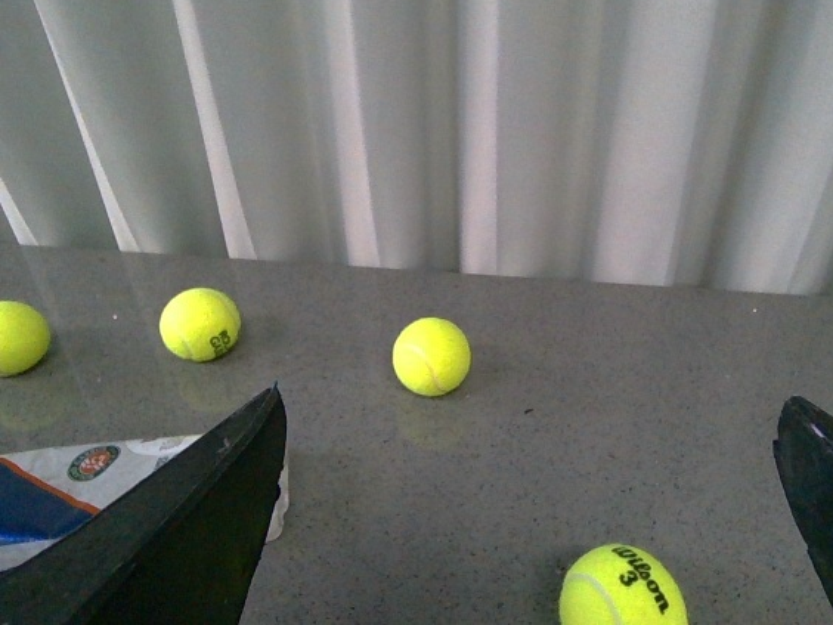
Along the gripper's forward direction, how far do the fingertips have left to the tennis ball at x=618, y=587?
Something like 10.6 centimeters.
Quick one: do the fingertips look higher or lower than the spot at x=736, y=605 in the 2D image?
The fingertips are higher in the 2D image.
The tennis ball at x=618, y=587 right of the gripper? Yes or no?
Yes
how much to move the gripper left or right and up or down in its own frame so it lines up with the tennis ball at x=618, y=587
It's 6.7 centimeters to the right and 22.1 centimeters down in the gripper's frame.
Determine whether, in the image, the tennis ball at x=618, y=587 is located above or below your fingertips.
The tennis ball at x=618, y=587 appears below the fingertips in the image.
